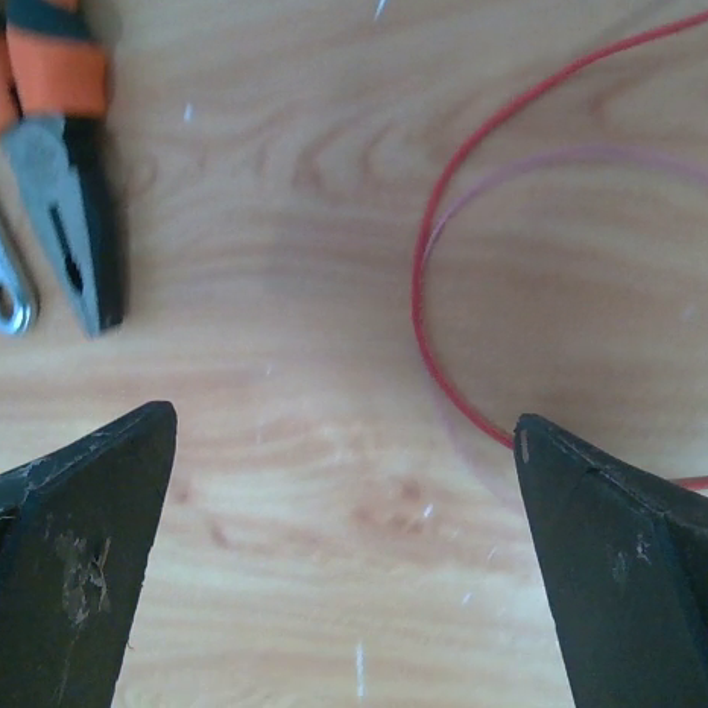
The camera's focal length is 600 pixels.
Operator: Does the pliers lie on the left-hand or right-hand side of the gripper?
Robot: Left.
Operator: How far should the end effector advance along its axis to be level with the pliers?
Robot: 8.3 centimetres.
